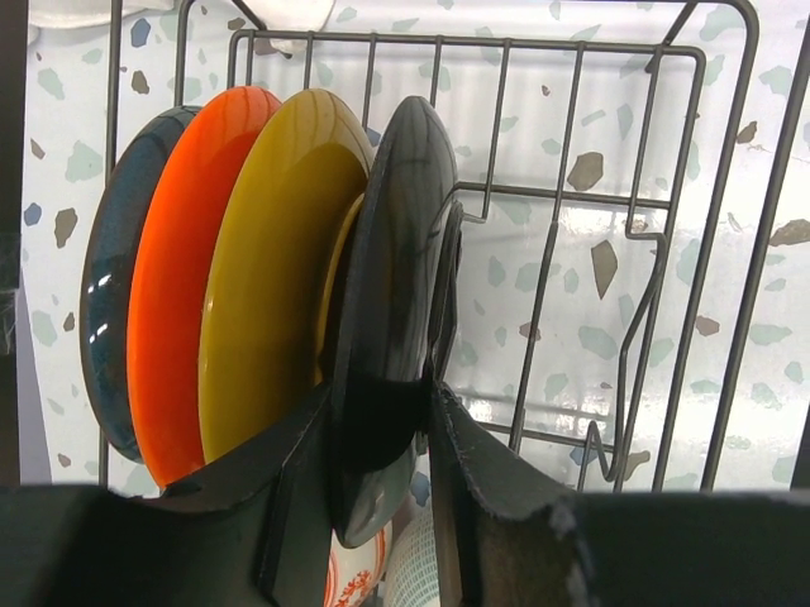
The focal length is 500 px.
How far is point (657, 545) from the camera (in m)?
0.031
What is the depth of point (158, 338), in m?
0.119
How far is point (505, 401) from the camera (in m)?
0.249
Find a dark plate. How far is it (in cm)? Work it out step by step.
Location: (133, 182)
Endpoints: (101, 428), (152, 120)
Size in the image = sqrt((152 - 101)**2 + (428 - 120)**2) = 312 px
Actual size ~ 9.6 cm
Depth = focal length * actual size / size in the image = 500 * 9.6 / 312 = 15.4 cm
